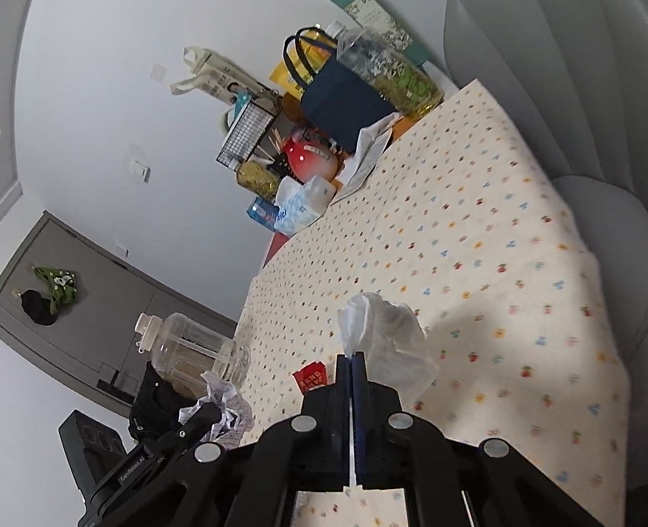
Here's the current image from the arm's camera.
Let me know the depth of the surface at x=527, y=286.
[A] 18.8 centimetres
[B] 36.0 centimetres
A
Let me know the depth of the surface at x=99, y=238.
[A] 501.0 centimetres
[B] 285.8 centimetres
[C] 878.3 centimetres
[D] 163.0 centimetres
D
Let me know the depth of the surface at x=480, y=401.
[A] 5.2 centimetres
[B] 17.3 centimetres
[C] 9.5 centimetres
B
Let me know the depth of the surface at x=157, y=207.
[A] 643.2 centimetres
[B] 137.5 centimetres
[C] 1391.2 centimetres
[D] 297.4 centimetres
B
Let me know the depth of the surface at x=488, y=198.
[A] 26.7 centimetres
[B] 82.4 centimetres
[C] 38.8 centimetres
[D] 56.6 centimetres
A
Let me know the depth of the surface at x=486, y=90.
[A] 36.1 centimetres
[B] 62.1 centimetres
A
